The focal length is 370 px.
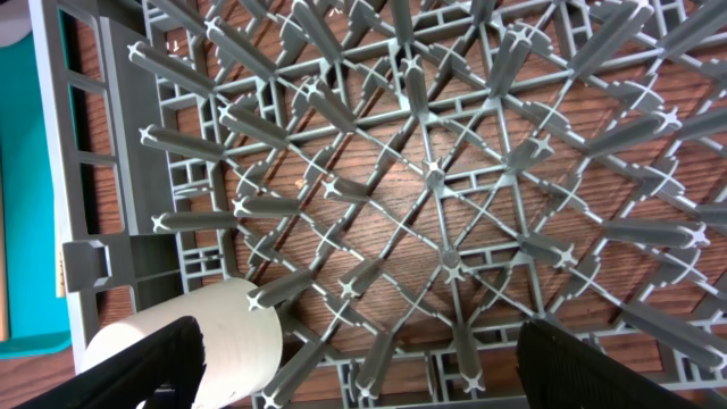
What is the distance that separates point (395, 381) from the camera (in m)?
0.274

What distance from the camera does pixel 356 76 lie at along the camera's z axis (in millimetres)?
280

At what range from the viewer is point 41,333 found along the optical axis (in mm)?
337

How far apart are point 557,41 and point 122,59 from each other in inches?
12.31

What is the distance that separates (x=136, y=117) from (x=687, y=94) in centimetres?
38.3

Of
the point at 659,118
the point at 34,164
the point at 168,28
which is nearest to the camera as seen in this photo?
the point at 659,118

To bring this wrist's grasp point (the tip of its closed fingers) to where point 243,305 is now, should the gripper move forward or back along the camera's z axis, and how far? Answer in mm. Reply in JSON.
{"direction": "forward", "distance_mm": 131}

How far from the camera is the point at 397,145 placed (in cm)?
27.1

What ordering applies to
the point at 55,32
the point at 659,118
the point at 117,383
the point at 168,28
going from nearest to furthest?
the point at 117,383 → the point at 659,118 → the point at 55,32 → the point at 168,28

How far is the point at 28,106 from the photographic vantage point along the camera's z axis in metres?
0.344

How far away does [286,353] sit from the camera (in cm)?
28.7

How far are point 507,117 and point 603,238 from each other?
0.330 feet

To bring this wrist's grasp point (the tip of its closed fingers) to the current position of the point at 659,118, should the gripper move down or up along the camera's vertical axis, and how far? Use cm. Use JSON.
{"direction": "up", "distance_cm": 7.2}

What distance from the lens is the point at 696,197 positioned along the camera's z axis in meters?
0.238

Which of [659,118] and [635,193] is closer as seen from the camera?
[659,118]

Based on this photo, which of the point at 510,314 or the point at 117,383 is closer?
the point at 117,383

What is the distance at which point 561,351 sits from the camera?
7.5 centimetres

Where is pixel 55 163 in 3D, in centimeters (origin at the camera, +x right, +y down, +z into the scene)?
(-18.1, -2.4, 21.6)

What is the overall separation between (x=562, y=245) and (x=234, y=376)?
184 mm

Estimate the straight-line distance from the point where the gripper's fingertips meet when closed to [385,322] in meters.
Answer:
0.189

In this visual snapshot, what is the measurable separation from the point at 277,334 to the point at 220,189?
130 millimetres

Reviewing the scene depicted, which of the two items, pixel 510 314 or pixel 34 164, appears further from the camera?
pixel 34 164

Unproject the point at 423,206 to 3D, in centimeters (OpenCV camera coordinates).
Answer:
(4.6, 0.2, 26.9)

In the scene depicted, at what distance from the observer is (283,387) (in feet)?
0.668

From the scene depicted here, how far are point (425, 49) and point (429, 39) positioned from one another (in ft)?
0.039

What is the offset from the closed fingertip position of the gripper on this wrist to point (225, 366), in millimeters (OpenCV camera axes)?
(-73, 54, 104)

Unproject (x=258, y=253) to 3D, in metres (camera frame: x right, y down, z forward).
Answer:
(-0.072, 0.036, 0.260)
